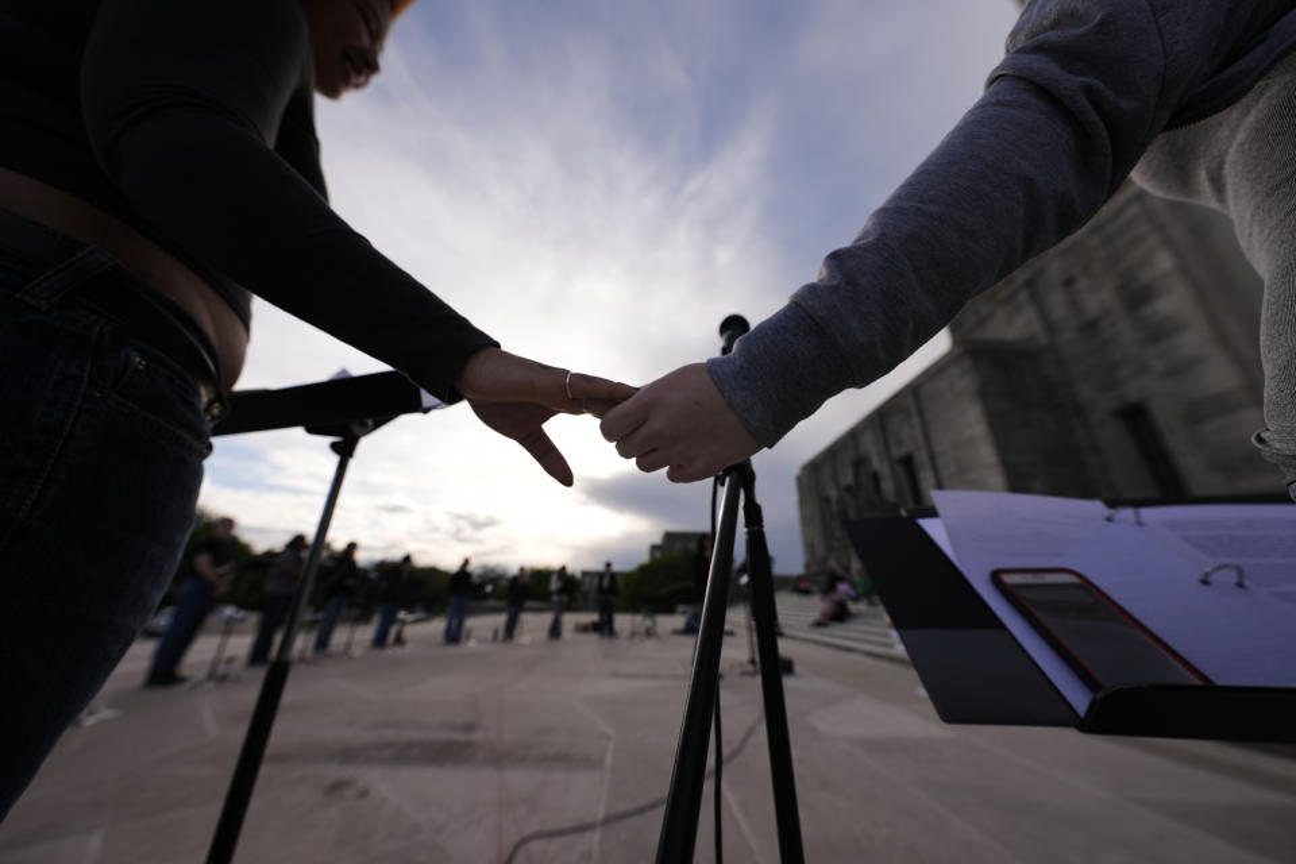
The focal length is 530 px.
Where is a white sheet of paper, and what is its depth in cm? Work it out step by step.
Location: (1018, 547)
Endpoints: (991, 493), (1083, 712)
Span in the image = sqrt((1083 - 991)**2 + (712 - 493)**2) = 238 px
True span ~ 22.0 cm
Distance from the camera = focal length * true span / span in the image = 530 * 22.0 / 238 = 49.0 cm
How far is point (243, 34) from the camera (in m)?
0.377
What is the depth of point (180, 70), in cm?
35.2
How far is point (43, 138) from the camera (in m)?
0.366
